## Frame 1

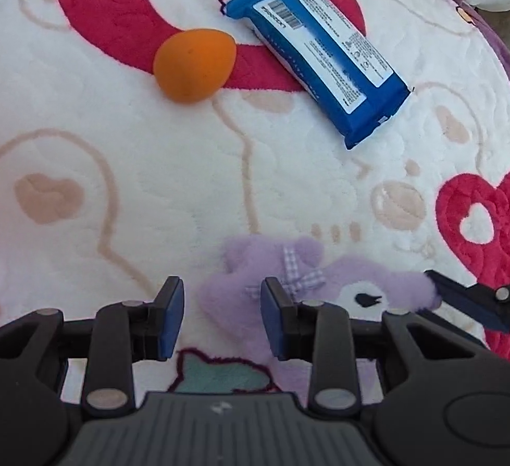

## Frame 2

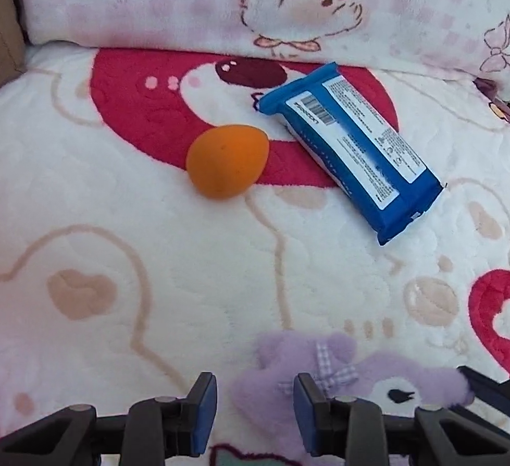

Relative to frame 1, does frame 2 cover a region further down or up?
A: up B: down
A
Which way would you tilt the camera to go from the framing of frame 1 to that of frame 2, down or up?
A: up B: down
A
